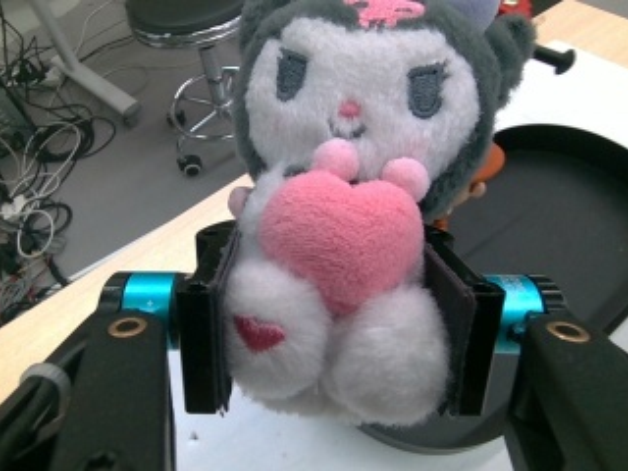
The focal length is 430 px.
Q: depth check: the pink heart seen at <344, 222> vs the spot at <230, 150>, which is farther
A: The spot at <230, 150>
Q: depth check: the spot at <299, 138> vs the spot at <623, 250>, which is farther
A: The spot at <623, 250>
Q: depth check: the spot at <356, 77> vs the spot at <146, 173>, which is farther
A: The spot at <146, 173>
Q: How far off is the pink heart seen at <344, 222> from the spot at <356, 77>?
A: 0.029 meters
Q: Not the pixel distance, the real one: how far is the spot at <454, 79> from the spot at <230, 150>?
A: 1.253 meters
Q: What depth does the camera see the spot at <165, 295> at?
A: 0.079 meters
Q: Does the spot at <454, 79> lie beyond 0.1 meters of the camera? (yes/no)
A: No
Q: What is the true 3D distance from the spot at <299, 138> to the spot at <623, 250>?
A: 0.338 meters
